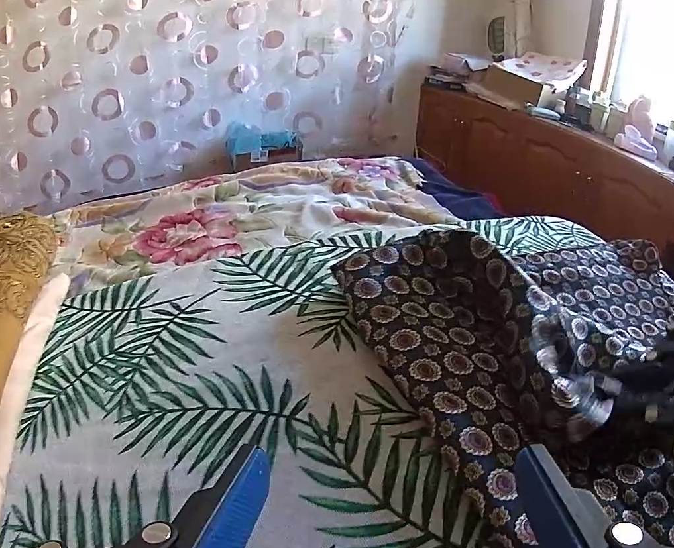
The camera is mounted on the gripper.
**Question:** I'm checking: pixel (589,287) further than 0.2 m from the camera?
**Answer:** Yes.

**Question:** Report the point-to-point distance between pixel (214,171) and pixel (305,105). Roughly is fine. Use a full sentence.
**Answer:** The estimated distance from pixel (305,105) to pixel (214,171) is 0.5 m.

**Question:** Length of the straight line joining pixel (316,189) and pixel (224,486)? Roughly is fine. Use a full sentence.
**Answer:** Pixel (224,486) lies at a distance from pixel (316,189) of about 1.1 m.

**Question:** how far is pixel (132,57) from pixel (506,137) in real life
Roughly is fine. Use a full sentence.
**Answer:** Pixel (506,137) and pixel (132,57) are 1.7 m apart.

